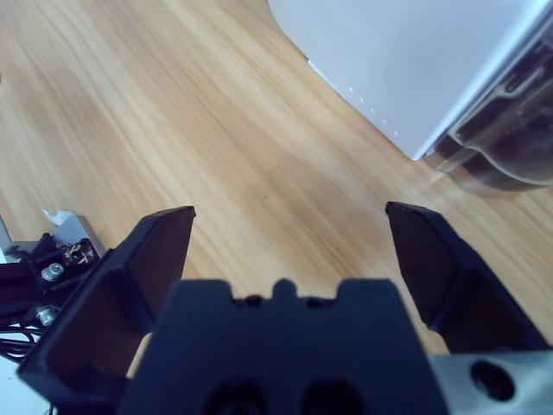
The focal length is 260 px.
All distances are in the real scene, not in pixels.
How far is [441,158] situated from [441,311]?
135 millimetres

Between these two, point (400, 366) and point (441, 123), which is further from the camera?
point (441, 123)

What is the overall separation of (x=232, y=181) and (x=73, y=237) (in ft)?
0.600

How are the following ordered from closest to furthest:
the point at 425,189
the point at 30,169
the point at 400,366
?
the point at 400,366, the point at 425,189, the point at 30,169

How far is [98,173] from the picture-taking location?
27.5 centimetres

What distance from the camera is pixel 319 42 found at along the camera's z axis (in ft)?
0.593

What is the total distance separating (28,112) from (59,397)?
0.415 m

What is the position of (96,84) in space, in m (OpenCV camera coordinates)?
(-0.211, -0.152, 0.285)

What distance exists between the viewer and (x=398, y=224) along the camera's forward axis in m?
0.110

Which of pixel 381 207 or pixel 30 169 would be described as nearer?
pixel 381 207

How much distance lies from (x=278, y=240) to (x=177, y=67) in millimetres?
205

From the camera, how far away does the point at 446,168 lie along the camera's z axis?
184mm

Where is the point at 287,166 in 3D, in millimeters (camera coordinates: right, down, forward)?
(3, -46, 224)

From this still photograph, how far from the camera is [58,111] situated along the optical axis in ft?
0.974

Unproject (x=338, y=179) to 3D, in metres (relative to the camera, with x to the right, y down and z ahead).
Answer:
(0.045, -0.033, 0.212)

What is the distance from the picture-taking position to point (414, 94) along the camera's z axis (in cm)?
13.4

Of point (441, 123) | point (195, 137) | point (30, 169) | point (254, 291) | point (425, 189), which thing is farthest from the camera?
point (30, 169)

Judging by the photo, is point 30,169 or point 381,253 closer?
point 381,253

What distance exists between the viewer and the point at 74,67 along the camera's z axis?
295 mm

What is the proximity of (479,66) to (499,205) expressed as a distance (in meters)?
0.135

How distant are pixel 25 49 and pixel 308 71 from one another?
39.5 centimetres

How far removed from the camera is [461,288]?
75mm

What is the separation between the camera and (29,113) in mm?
310
